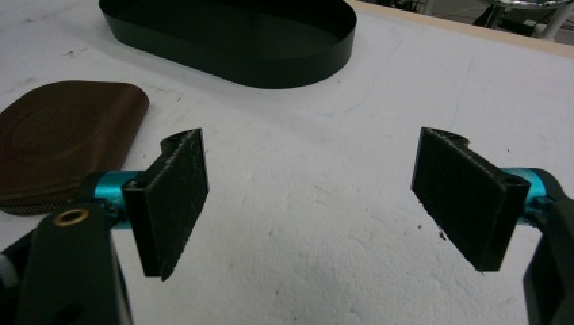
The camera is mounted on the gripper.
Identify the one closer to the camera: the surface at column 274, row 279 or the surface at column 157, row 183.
the surface at column 157, row 183
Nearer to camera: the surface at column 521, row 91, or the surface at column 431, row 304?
the surface at column 431, row 304
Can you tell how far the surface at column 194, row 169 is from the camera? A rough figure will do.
99 mm
